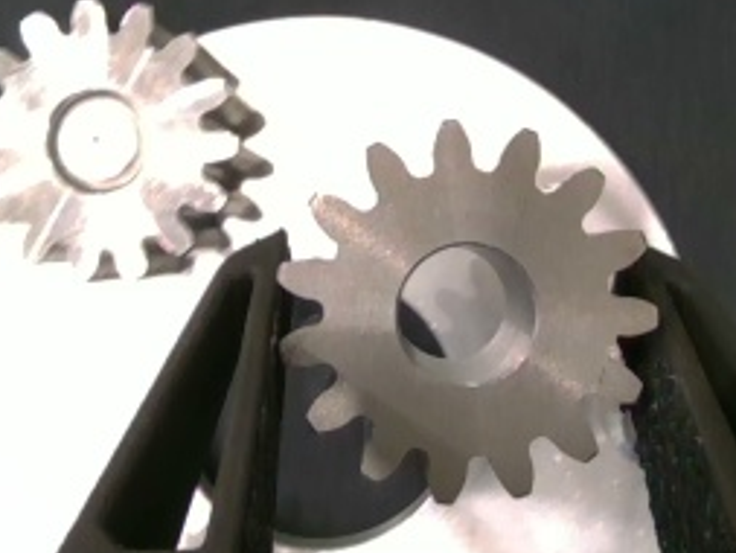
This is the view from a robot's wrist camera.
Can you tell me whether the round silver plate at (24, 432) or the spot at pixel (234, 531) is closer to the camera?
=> spot at pixel (234, 531)
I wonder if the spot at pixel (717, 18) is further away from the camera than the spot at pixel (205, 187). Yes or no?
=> Yes.
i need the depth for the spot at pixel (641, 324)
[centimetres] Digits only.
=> 10
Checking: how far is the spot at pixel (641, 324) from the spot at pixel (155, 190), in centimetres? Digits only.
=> 7
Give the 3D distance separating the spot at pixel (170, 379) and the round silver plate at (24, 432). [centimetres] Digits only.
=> 9
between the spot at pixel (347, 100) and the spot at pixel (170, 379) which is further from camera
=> spot at pixel (347, 100)
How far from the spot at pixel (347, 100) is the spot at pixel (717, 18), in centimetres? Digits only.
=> 7
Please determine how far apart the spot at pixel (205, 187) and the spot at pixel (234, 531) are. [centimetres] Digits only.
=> 7
